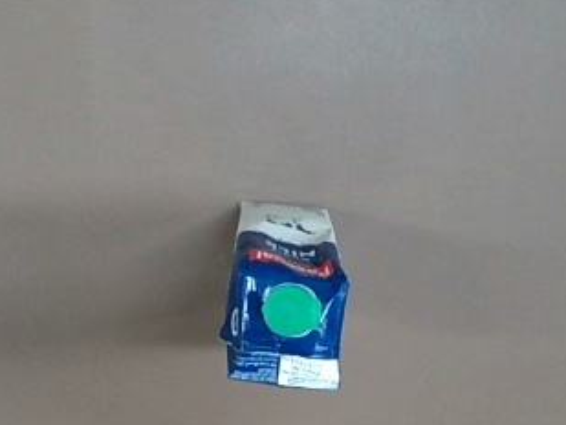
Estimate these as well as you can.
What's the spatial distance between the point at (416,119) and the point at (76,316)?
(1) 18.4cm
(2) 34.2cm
2
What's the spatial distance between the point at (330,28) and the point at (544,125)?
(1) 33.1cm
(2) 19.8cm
2
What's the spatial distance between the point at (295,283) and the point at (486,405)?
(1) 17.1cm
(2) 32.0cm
2
